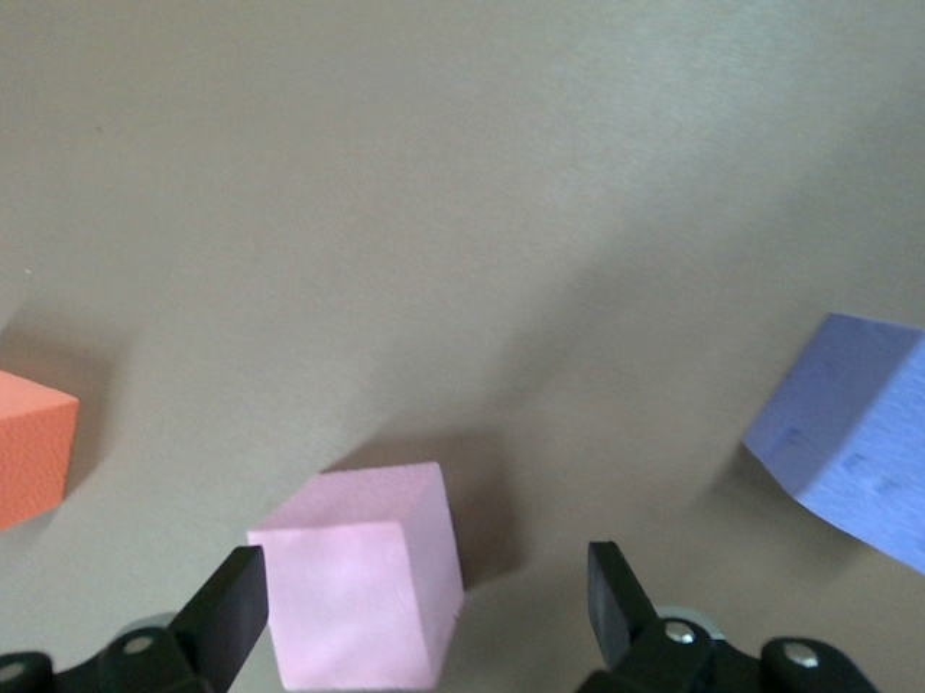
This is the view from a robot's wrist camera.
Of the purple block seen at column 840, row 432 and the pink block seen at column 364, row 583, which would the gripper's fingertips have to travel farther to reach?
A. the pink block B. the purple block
B.
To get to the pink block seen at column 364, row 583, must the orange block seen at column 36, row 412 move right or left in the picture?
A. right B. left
A.
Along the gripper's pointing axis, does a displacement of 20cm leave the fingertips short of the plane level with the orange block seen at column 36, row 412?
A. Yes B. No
B.
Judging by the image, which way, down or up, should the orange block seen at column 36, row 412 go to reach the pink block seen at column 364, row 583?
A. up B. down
B.
